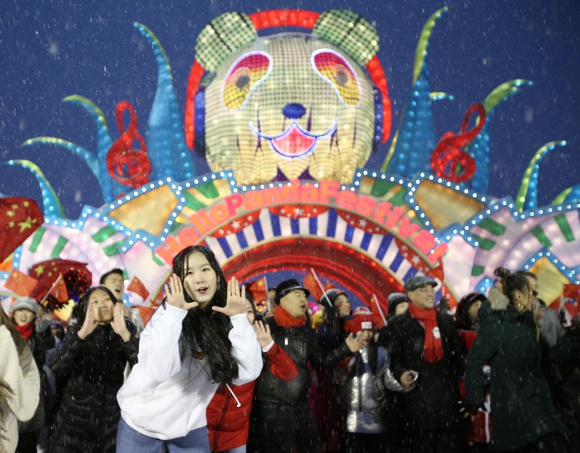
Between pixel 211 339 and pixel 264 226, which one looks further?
pixel 264 226

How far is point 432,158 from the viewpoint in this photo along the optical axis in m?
17.7

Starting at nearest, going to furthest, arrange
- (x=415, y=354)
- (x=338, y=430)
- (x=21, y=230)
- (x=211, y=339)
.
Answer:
(x=211, y=339) < (x=21, y=230) < (x=415, y=354) < (x=338, y=430)

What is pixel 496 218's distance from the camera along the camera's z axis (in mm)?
16719

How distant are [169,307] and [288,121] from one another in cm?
1450

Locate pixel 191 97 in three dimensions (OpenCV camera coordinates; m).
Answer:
(-2.51, -3.28, 18.42)

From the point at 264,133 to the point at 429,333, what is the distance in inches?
481

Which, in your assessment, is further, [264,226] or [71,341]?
[264,226]

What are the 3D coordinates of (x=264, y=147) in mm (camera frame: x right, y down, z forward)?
(-602, -1899, 17359)

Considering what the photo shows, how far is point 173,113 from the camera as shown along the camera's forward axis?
19062mm

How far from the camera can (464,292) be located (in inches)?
642

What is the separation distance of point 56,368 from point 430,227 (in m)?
12.7

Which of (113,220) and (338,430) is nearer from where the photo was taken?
(338,430)

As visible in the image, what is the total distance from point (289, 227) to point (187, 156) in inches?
144

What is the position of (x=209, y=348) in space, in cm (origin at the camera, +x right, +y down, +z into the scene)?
(-35, 53, 313)

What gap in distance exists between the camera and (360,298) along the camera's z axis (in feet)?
61.4

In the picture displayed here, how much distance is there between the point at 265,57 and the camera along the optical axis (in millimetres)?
17375

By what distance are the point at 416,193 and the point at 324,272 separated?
3.08m

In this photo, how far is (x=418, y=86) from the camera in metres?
19.1

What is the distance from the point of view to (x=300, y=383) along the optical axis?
17.4 feet

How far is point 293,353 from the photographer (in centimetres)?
541

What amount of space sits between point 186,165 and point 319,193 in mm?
4258

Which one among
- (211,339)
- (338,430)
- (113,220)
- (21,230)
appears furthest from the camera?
(113,220)
